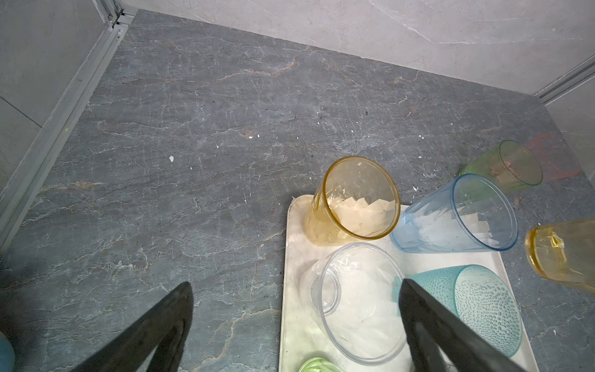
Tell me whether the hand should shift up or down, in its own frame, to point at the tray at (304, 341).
Down.
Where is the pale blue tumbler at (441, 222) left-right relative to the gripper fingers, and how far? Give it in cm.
17.0 centimeters right.
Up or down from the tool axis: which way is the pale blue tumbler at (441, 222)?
Down.
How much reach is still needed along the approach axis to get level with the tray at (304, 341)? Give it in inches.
3.5 inches.
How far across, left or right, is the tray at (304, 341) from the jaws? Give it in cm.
1.0 centimeters right.
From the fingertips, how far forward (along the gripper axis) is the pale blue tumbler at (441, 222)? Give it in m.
0.135 meters.
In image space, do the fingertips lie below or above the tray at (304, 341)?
Above.
